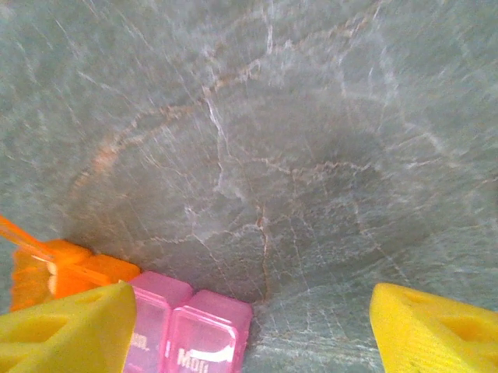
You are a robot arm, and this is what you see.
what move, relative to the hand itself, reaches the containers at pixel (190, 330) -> left by 24 mm, down by 29 mm and forward by 11 mm
